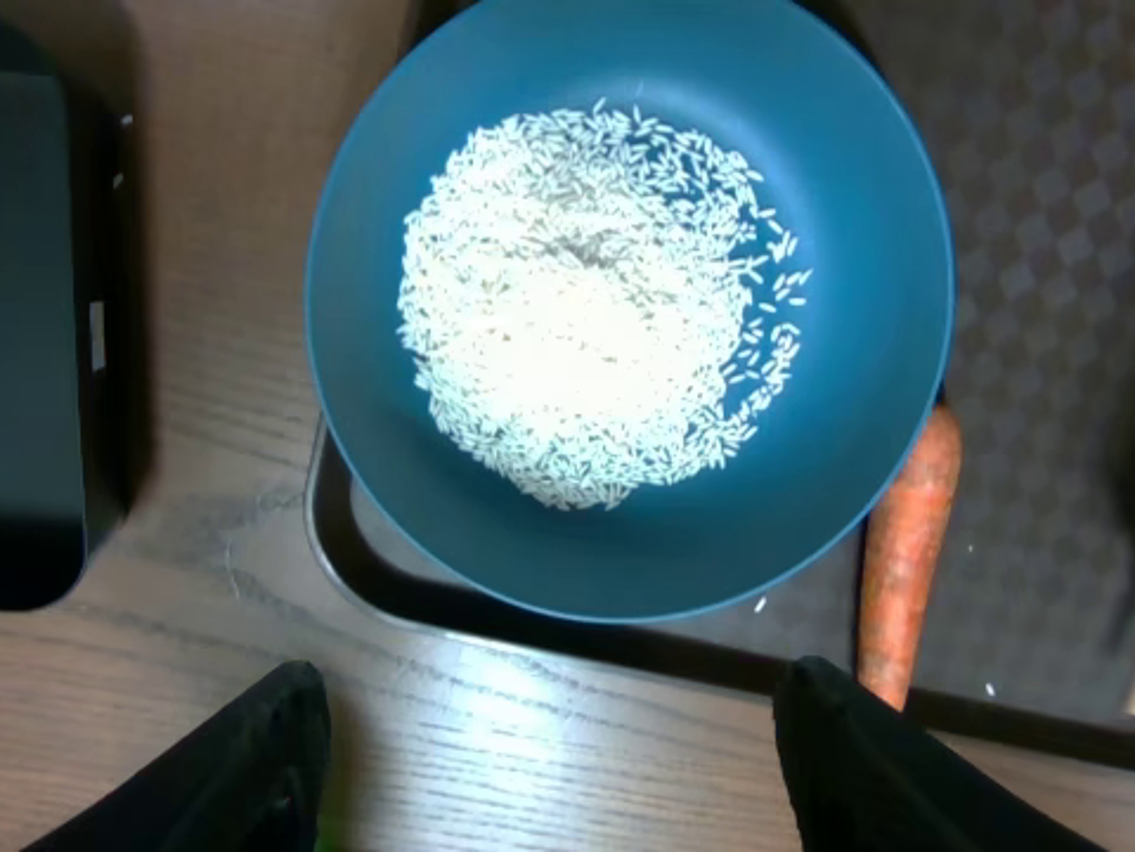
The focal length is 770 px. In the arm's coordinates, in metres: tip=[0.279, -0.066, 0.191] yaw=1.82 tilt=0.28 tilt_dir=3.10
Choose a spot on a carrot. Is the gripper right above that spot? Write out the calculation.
Carrot: pixel (909, 521)
Where the gripper would land: (509, 417)
Error right in the image: about 0.147 m
Error up in the image: about -0.035 m
Image right, in the arm's axes = (cos(yaw), sin(yaw)) = (cos(1.82), sin(1.82)) = (-0.247, 0.969)
Image up, in the arm's axes = (-sin(yaw), cos(yaw)) = (-0.969, -0.247)
Move = error right * image right + error up * image up = 0.147 * (-0.247, 0.969) + (-0.035) * (-0.969, -0.247) = (-0.002, 0.151) m
Goal = tip + move = (0.279, -0.066) + (-0.002, 0.151) = (0.277, 0.085) m
Distance to move = sqrt((-0.002)^2 + 0.151^2) = 0.151 m
Lined up (within 0.02 m)? 0.151 >= 0.02, so no
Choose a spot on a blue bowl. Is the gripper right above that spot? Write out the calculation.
Blue bowl: pixel (729, 67)
Where the gripper would land: (509, 417)
Error right in the image: about 0.072 m
Error up in the image: about 0.121 m
Image right, in the arm's axes = (cos(yaw), sin(yaw)) = (cos(1.82), sin(1.82)) = (-0.247, 0.969)
Image up, in the arm's axes = (-sin(yaw), cos(yaw)) = (-0.969, -0.247)
Move = error right * image right + error up * image up = 0.072 * (-0.247, 0.969) + 0.121 * (-0.969, -0.247) = (-0.135, 0.040) m
Goal = tip + move = (0.279, -0.066) + (-0.135, 0.040) = (0.144, -0.026) m
Distance to move = sqrt((-0.135)^2 + 0.040^2) = 0.141 m
Lined up (within 0.02 m)? 0.141 >= 0.02, so no
